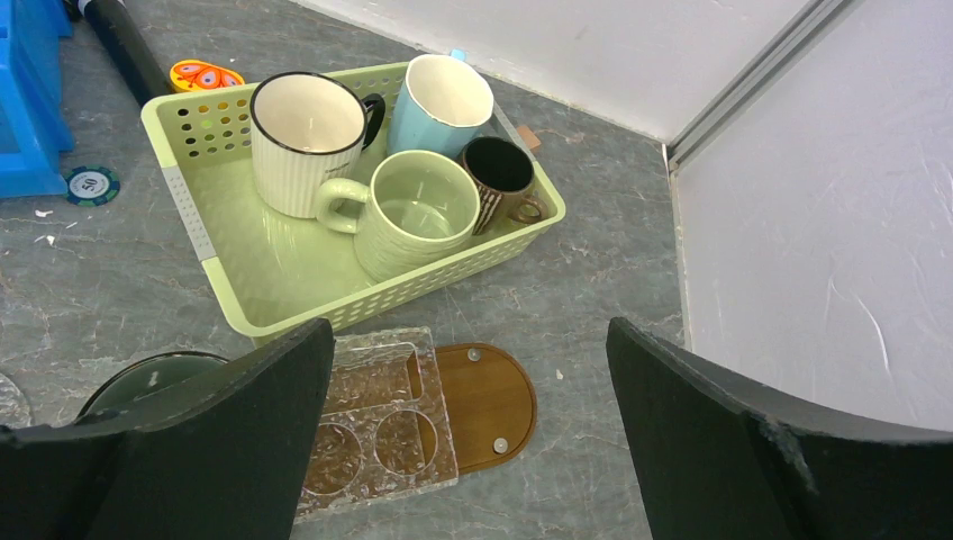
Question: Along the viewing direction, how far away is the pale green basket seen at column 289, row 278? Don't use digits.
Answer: forty-one centimetres

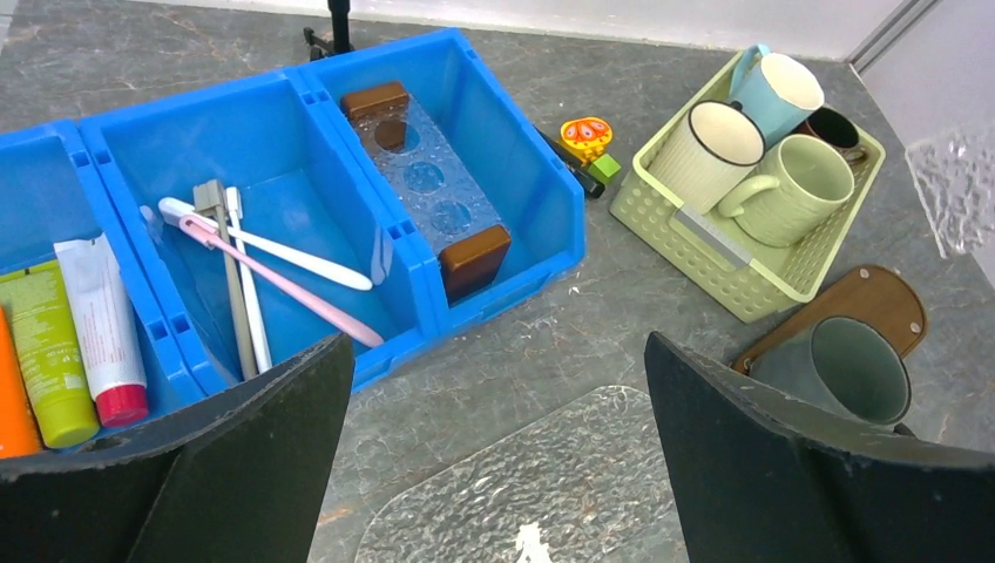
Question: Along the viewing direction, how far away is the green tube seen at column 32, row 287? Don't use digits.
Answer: thirty-seven centimetres

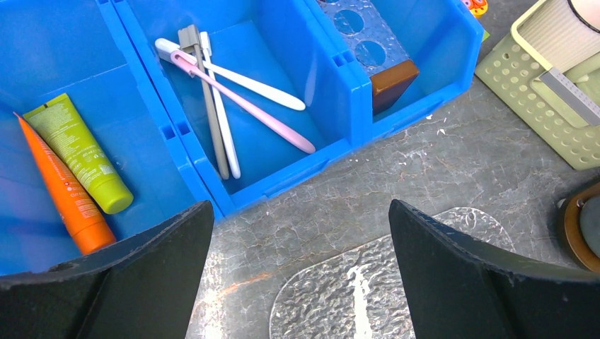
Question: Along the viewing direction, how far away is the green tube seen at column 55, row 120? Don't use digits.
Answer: thirty-one centimetres

